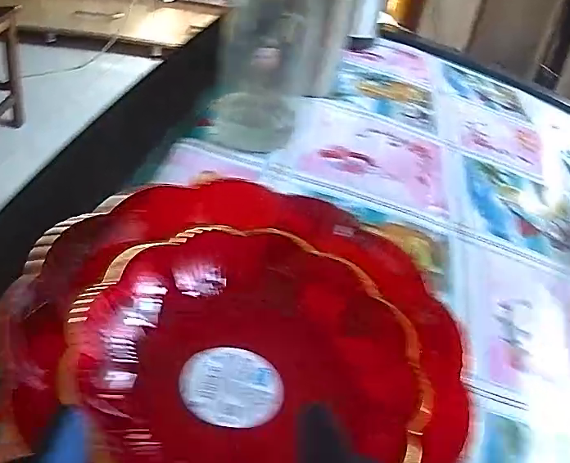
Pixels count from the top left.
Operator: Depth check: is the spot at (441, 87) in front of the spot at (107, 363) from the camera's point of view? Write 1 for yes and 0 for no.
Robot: 0
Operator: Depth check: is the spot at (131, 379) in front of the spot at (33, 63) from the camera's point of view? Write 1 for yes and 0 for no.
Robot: 1
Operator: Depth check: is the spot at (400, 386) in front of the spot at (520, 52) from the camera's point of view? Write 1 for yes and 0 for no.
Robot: 1
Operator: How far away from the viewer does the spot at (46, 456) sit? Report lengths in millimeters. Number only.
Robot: 81
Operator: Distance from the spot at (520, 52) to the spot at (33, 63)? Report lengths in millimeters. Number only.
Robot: 2334
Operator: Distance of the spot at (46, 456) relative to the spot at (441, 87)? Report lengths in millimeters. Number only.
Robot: 624
